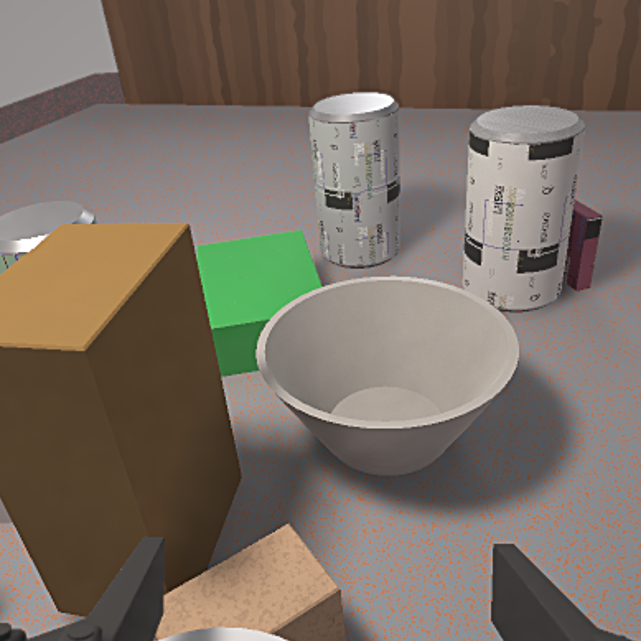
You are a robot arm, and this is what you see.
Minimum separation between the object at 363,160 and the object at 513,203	0.062 m
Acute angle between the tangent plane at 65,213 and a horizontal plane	0 degrees
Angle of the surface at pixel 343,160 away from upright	0 degrees
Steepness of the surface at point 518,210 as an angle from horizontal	90 degrees
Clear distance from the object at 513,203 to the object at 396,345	0.073 m
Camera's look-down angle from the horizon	33 degrees
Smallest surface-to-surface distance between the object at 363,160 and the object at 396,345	0.117 m
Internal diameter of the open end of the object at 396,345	0.118 m
